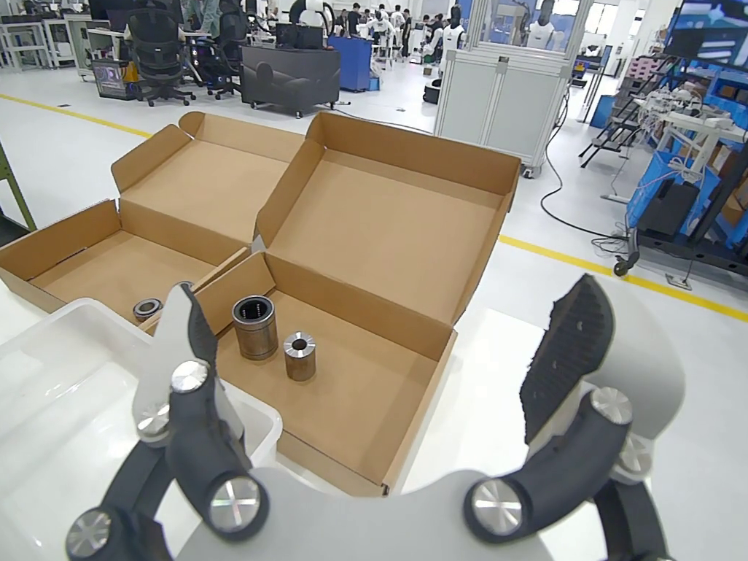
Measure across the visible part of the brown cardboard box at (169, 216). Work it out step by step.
Real span ≈ 47.8 cm
Edges: (43, 309), (286, 132)
Apparent span = √((286 − 43)² + (309 − 132)²) = 301 px
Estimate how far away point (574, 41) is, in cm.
223.5
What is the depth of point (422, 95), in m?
4.352
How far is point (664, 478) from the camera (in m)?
1.109
